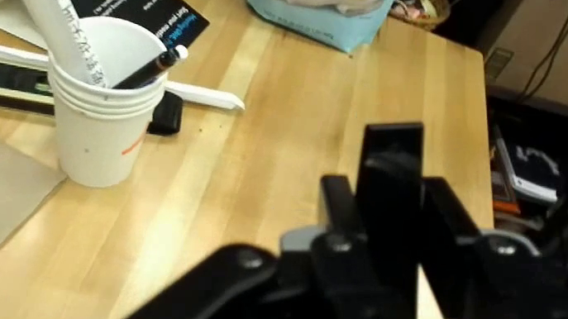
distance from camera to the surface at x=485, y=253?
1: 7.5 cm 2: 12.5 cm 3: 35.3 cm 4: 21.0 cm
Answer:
2
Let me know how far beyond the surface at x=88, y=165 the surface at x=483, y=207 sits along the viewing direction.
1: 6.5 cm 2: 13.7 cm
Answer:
2
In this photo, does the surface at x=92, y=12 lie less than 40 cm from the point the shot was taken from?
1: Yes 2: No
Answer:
2
